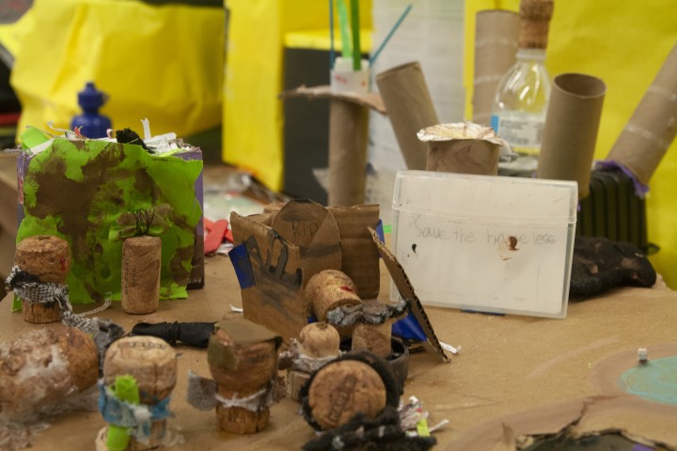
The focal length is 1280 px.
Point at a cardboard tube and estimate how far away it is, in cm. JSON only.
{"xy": [572, 130], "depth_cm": 83.2}
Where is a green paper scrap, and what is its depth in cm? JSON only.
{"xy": [98, 206], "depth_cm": 74.2}
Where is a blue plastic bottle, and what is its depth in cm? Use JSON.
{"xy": [91, 113], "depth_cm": 120.3}
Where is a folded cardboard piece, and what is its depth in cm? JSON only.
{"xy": [308, 255], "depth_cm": 71.7}
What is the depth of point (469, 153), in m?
0.78
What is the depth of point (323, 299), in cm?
68.7
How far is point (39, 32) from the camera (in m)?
1.42
